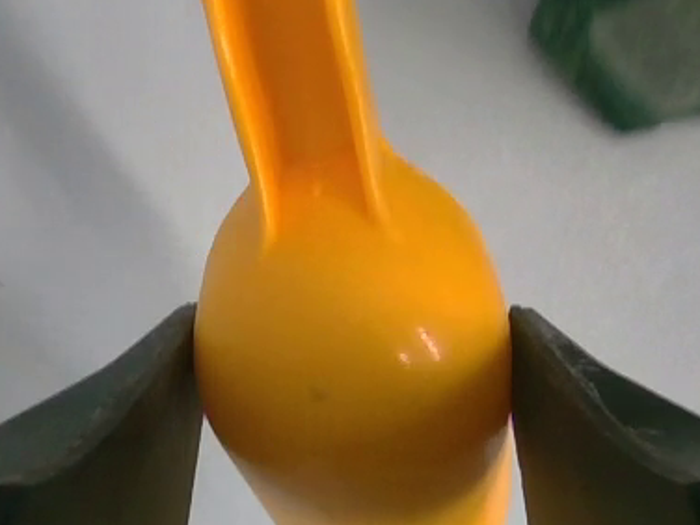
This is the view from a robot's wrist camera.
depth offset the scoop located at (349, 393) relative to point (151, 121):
-0.142 m.
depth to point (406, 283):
0.110 m.
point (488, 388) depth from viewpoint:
0.120 m.
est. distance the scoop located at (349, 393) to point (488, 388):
0.026 m.
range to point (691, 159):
0.286 m.
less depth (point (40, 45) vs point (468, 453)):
Point (468, 453).
